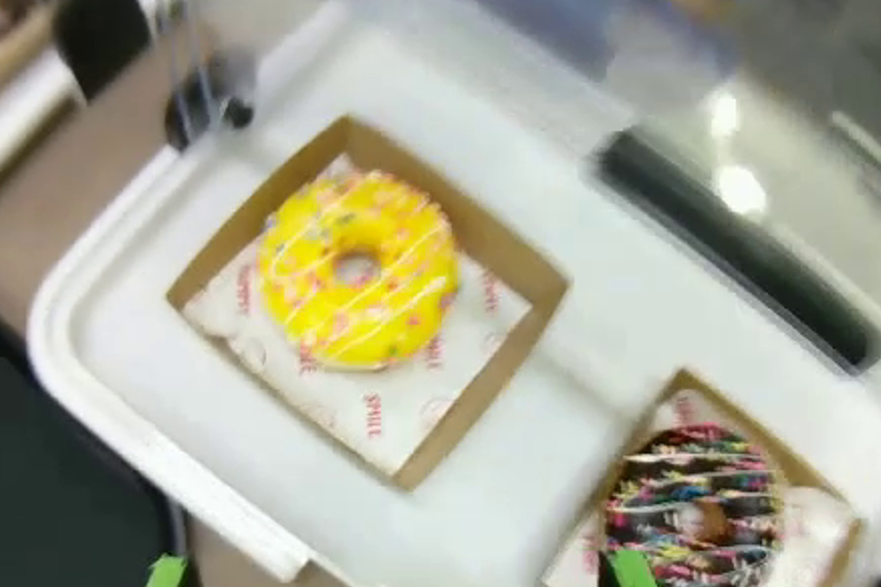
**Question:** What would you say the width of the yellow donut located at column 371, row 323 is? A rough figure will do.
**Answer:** That'd be about 9 cm.

